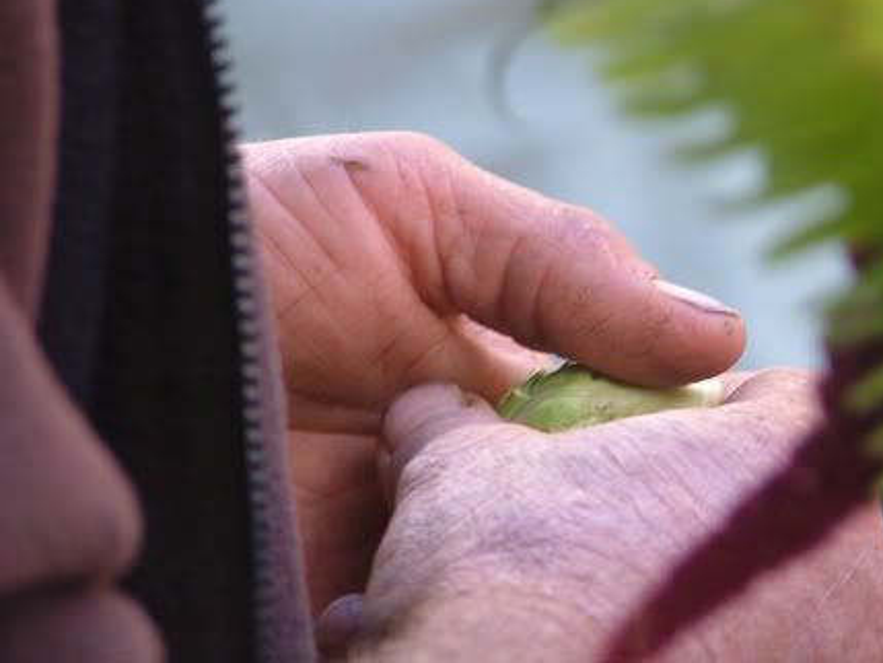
The green seed pod at (593, 398) lies at roughly 440 mm from the camera.
